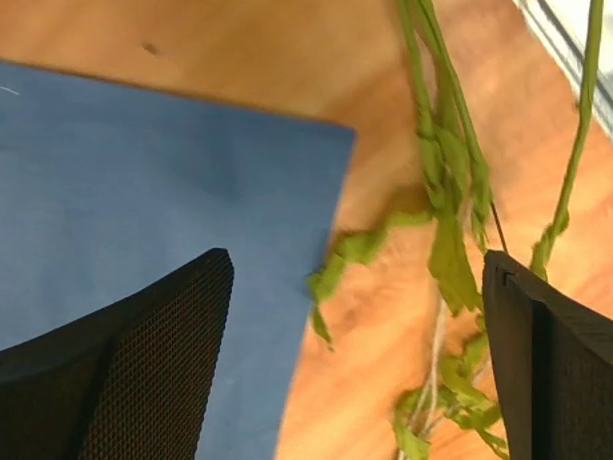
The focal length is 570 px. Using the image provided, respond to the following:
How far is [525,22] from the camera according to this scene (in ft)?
0.481

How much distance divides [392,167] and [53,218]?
0.098 m

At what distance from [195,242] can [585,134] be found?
124mm

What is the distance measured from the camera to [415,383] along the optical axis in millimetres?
215

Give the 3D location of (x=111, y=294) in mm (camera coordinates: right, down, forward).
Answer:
(-59, 19, 187)

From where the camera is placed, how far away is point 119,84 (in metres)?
0.154

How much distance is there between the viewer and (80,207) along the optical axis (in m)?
0.172

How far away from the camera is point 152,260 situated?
0.596 ft

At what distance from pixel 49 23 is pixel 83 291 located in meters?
0.081

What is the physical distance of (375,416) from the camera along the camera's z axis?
22.2cm

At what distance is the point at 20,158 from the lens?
0.535 feet

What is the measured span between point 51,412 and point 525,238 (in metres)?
0.151

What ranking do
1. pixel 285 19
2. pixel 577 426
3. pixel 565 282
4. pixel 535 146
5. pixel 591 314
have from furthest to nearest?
1. pixel 565 282
2. pixel 535 146
3. pixel 285 19
4. pixel 591 314
5. pixel 577 426

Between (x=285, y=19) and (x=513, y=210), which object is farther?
(x=513, y=210)

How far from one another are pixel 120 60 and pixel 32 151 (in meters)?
0.036

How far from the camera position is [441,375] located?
0.212 meters

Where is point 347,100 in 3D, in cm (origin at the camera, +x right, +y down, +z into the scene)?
(1.2, -3.6, 15.7)

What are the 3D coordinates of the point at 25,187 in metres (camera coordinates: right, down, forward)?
(-0.076, -0.012, 0.168)

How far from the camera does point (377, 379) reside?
212 millimetres

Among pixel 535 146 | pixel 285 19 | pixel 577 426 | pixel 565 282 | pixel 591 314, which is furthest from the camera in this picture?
pixel 565 282

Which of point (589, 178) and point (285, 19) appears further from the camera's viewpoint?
point (589, 178)

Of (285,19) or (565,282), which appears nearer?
(285,19)

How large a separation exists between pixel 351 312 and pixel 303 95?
3.04 inches
